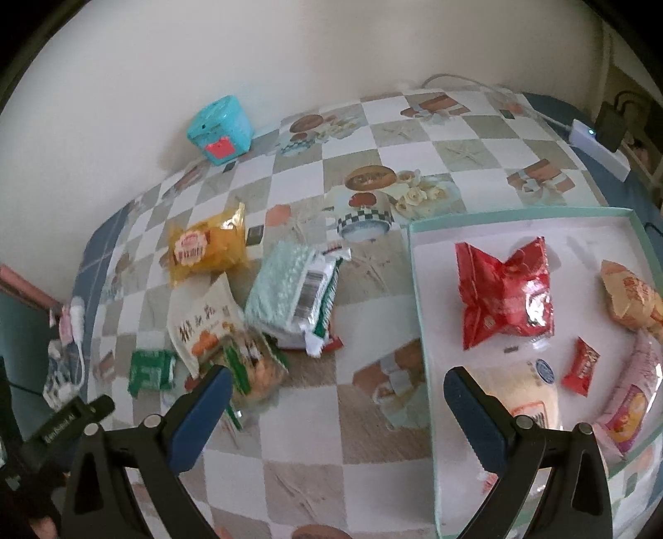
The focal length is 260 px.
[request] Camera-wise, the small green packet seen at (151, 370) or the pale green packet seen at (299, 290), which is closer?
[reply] pale green packet
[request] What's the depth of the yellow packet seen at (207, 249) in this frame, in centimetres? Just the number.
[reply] 21.9
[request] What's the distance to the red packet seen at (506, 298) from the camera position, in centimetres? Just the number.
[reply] 12.9
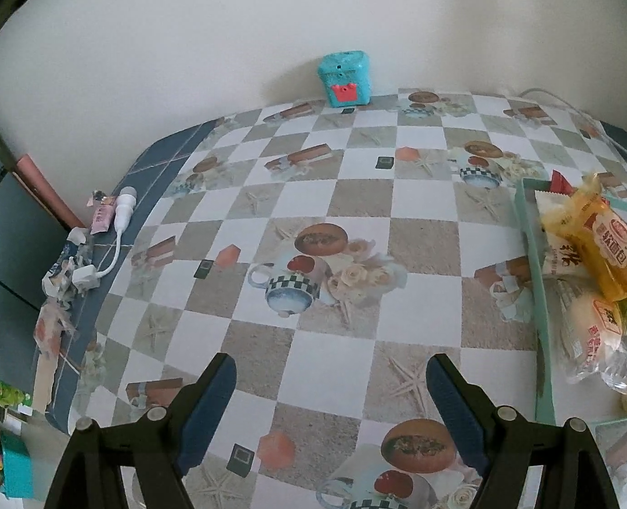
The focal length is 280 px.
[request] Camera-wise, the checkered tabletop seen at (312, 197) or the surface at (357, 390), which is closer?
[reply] surface at (357, 390)
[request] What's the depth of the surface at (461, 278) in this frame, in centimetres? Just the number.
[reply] 21.0
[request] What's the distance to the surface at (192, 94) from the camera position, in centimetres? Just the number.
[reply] 54.1
